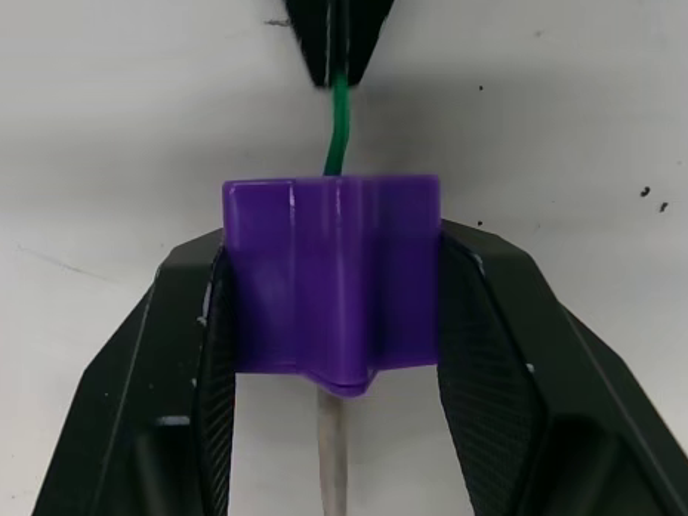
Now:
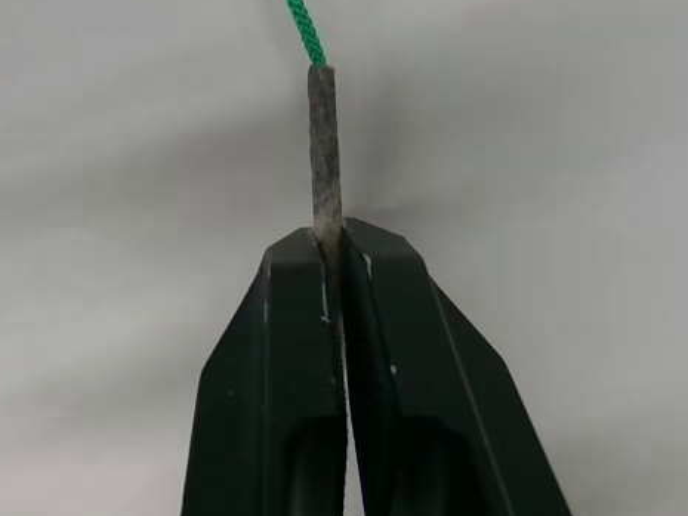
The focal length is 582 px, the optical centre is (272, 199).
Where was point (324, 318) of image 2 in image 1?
on the gripper
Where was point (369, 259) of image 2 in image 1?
on the gripper
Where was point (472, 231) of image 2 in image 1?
out of view
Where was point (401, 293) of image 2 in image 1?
on the gripper
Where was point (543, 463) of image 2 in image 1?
on the gripper
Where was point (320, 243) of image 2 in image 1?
on the gripper
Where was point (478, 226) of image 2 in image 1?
out of view
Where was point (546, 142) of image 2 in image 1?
out of view
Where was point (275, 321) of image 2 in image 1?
on the gripper
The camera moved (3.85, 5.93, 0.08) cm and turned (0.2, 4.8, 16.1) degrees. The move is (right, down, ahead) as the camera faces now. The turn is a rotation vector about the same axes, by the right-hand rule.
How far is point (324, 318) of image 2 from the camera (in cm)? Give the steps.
Match in image 1: it moves with the camera, so can't triangulate
Estimated depth ~ 6.9 cm
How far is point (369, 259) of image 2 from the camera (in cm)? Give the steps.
Match in image 1: it moves with the camera, so can't triangulate
Estimated depth ~ 7.7 cm
